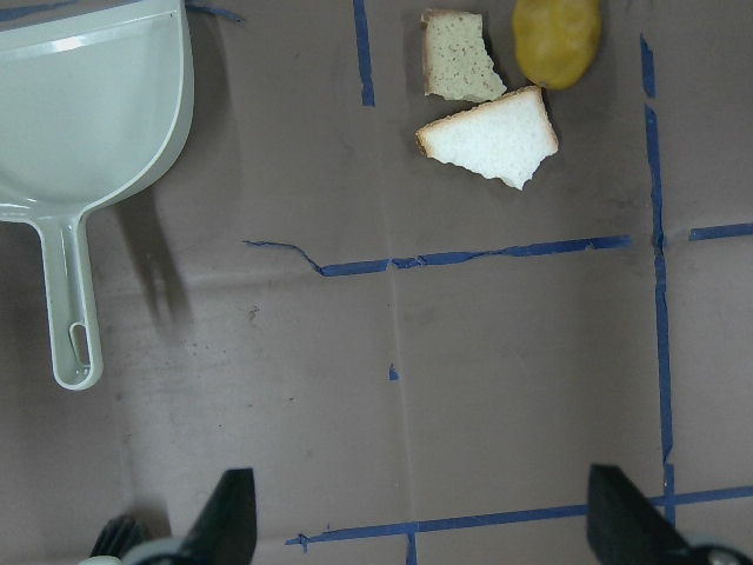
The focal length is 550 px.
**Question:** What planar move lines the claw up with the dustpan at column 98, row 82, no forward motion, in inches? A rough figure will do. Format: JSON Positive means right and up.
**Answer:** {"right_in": -10, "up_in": 7}

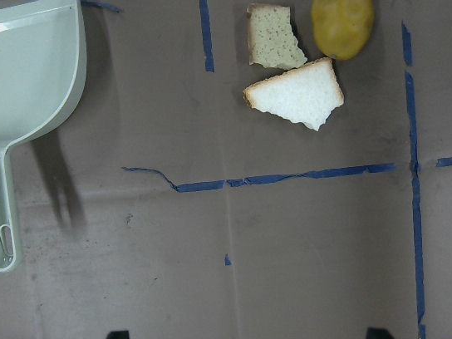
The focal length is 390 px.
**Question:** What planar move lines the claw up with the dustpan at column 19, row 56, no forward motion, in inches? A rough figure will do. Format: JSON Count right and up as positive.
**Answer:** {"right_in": -10, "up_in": 8}

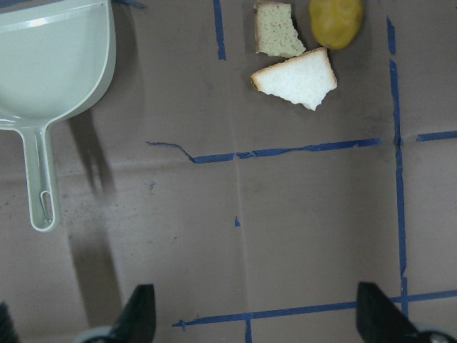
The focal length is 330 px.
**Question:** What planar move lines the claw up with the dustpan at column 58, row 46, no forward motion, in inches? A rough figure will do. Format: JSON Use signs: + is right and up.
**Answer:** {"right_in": -10, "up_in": 8}

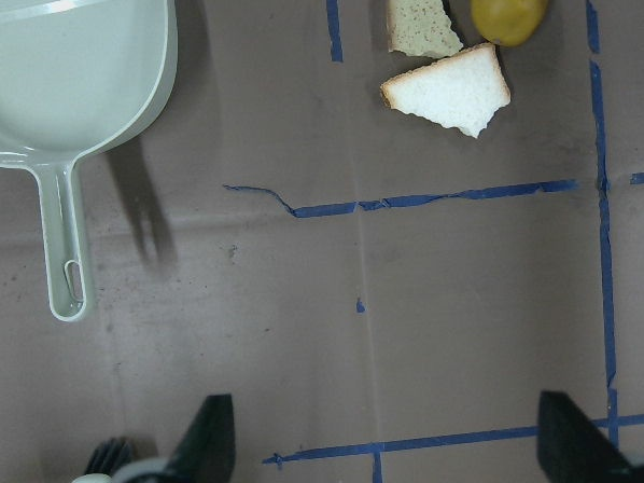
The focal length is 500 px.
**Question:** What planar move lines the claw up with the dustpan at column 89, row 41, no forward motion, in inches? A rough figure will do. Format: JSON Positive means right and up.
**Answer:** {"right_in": -10, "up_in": 7}

